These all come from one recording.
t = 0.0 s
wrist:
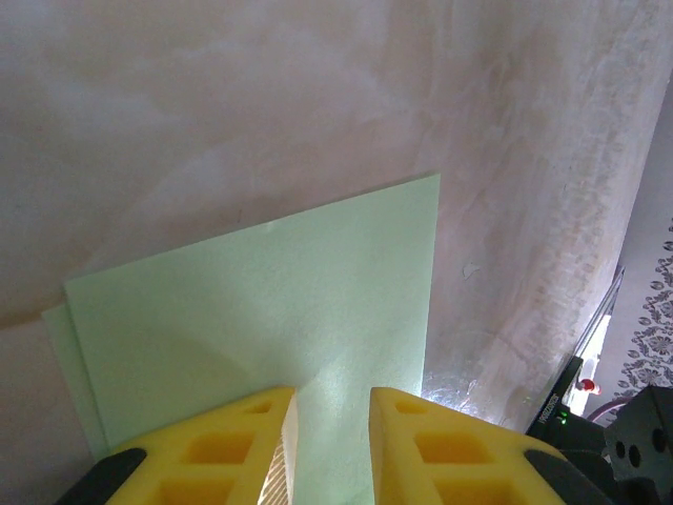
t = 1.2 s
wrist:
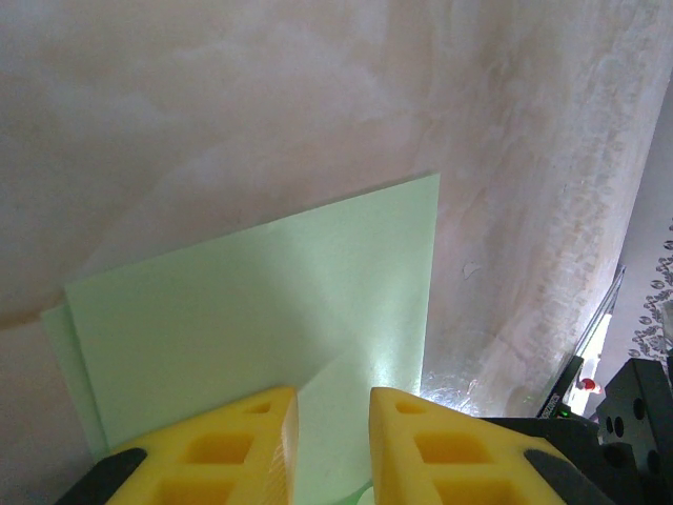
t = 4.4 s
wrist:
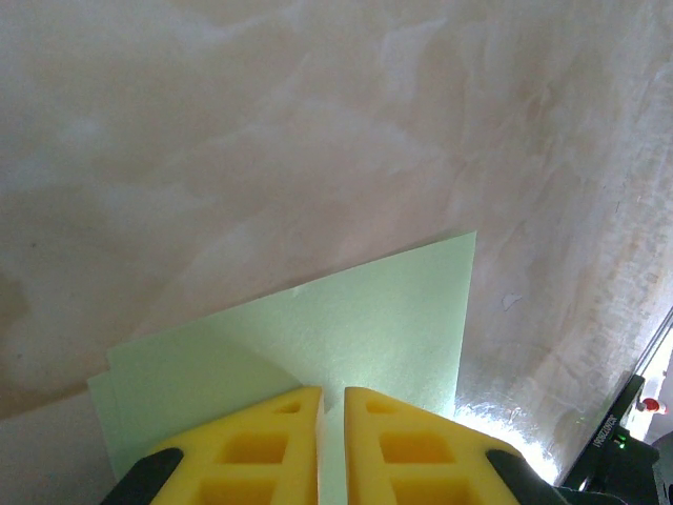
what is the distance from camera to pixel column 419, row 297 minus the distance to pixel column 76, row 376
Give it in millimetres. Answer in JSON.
{"result_mm": 54}
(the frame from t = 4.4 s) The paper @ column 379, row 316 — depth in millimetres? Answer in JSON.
{"result_mm": 102}
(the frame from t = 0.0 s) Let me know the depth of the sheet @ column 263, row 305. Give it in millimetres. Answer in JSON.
{"result_mm": 82}
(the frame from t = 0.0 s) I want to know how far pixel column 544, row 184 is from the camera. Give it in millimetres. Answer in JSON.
{"result_mm": 199}
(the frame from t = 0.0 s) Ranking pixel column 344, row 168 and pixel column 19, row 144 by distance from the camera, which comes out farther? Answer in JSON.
{"result": "pixel column 344, row 168"}
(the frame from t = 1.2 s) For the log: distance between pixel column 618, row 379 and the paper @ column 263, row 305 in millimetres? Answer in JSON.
{"result_mm": 134}
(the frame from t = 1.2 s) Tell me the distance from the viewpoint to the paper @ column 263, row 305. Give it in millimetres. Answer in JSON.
{"result_mm": 82}
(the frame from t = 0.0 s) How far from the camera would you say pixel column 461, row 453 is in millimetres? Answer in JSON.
{"result_mm": 72}
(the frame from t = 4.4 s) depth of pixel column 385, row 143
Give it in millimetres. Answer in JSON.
{"result_mm": 87}
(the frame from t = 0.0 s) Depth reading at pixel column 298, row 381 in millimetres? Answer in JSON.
{"result_mm": 97}
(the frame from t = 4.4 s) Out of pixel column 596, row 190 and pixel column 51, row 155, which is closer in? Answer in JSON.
{"result": "pixel column 51, row 155"}
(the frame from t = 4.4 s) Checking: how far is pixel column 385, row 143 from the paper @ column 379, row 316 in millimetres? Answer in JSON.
{"result_mm": 41}
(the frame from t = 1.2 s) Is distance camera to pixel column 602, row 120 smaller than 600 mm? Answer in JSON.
{"result": true}
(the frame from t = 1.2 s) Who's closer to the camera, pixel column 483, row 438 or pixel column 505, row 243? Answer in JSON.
{"result": "pixel column 483, row 438"}
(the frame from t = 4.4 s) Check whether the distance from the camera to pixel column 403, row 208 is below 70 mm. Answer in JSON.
{"result": false}
